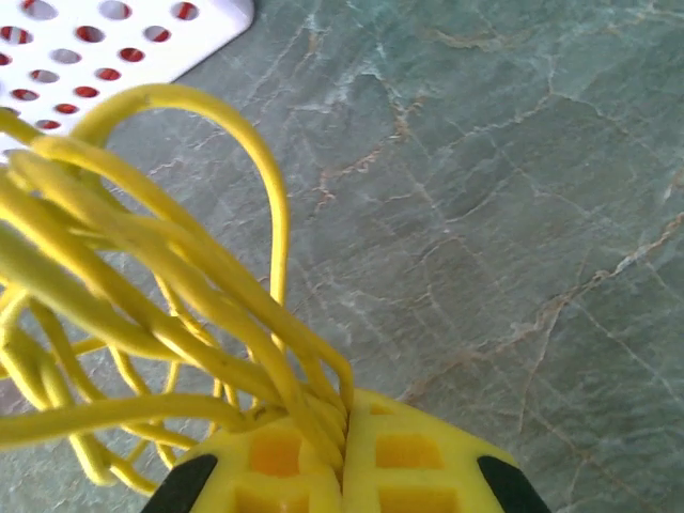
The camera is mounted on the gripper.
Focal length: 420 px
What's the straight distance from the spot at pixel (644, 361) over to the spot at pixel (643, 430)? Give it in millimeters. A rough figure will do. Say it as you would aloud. fourteen millimetres
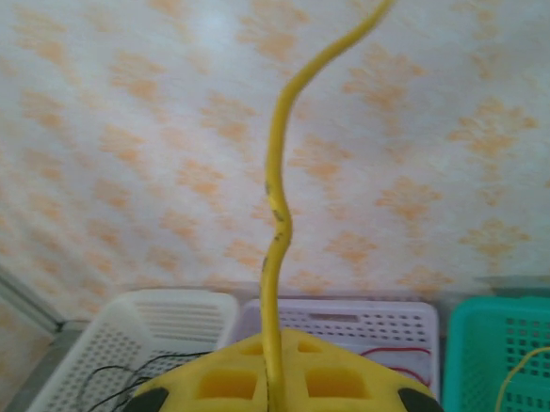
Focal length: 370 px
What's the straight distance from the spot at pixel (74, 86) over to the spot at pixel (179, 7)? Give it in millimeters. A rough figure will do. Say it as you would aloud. one hundred fifty-six millimetres
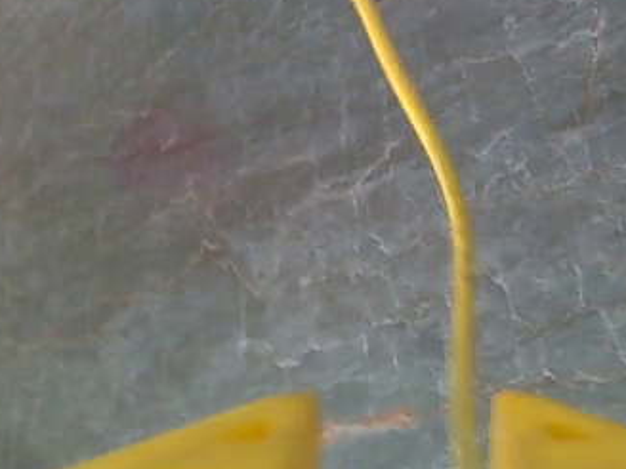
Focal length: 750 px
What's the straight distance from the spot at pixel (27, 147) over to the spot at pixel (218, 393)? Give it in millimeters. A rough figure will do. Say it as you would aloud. two hundred forty-nine millimetres
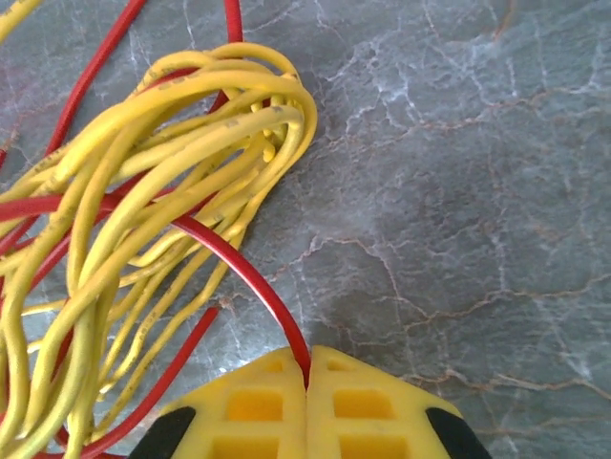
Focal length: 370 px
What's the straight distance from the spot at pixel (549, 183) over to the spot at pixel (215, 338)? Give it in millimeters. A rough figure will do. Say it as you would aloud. ninety-two millimetres
